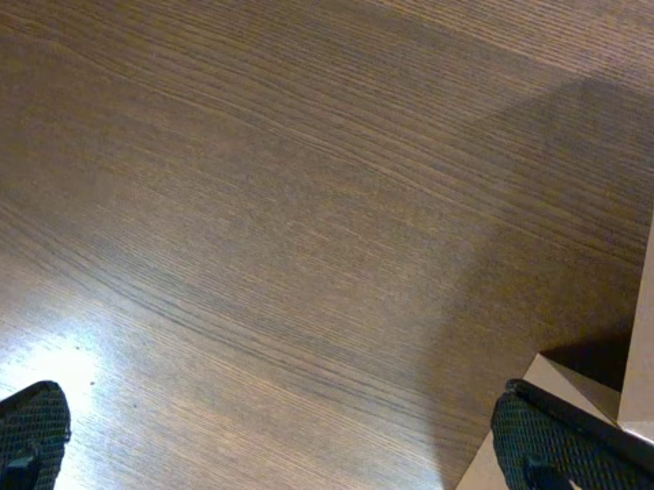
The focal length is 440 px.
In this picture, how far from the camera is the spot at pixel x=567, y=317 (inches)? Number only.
12.5
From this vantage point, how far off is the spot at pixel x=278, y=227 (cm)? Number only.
32.6
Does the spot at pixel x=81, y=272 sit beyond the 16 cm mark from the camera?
Yes
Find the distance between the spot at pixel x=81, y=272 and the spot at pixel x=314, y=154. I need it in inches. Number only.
8.3
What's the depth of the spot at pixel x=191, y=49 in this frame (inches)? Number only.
12.4
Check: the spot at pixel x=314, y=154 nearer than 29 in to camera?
Yes
